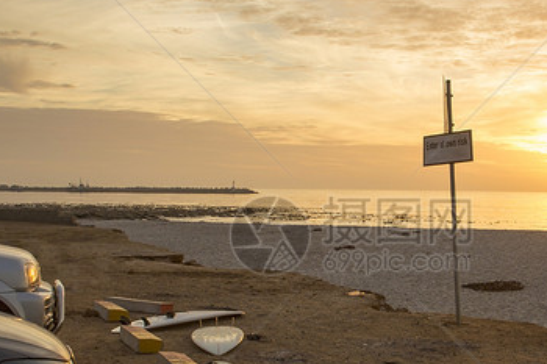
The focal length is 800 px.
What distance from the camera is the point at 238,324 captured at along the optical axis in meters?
13.3

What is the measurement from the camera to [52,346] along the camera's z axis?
221 inches

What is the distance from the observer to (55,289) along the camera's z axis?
32.3ft

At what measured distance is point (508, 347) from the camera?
38.4 feet

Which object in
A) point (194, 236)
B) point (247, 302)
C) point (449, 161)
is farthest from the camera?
point (194, 236)

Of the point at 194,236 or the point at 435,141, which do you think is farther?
the point at 194,236

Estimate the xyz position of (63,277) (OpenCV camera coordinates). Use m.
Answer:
(-5.18, 2.41, 20.32)

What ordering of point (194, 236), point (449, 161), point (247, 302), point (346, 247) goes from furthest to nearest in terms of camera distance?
1. point (194, 236)
2. point (346, 247)
3. point (247, 302)
4. point (449, 161)

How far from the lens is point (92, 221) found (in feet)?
201

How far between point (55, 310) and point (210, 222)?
4933cm

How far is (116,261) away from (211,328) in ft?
43.0

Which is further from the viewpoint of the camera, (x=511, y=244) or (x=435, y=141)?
(x=511, y=244)

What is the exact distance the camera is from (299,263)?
30.5 m

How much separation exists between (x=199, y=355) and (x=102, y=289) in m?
7.36

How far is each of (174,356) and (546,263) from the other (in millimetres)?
22629

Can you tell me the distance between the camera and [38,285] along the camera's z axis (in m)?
9.70

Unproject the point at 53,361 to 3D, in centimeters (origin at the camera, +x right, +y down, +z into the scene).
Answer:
(-145, 120, 540)

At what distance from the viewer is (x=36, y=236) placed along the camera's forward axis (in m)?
35.0

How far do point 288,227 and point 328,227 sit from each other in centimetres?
288

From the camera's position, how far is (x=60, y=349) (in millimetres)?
5644

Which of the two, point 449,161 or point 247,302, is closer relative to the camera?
point 449,161

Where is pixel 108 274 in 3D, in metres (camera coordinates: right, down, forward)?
(-4.19, 2.40, 20.88)

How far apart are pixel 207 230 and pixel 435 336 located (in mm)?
36376
